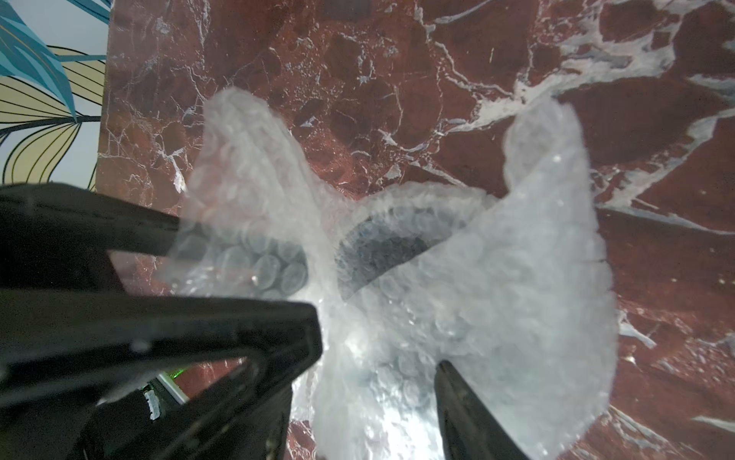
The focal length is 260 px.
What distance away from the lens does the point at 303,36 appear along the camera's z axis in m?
0.230

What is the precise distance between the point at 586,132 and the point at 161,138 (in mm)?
435

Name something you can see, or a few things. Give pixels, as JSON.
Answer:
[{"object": "mug", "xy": [373, 250]}]

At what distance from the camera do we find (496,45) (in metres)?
0.167

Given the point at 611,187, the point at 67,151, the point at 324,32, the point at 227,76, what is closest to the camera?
the point at 611,187

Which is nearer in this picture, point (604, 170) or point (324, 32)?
point (604, 170)

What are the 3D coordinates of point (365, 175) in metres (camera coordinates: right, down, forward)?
(0.003, -0.039, 0.212)

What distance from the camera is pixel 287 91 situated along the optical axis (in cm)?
24.1

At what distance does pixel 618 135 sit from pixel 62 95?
67.5cm

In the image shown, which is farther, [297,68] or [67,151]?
[67,151]

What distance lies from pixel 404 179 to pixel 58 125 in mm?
564

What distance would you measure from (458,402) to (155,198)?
16.44 inches

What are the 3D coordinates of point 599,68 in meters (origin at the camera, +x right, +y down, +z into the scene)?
(0.135, -0.083, 0.146)

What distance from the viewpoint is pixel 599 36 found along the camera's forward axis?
145 mm

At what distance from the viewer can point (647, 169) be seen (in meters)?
0.139

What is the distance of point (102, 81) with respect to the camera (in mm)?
432

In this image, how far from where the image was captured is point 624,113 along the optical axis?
142mm

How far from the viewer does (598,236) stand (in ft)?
0.490
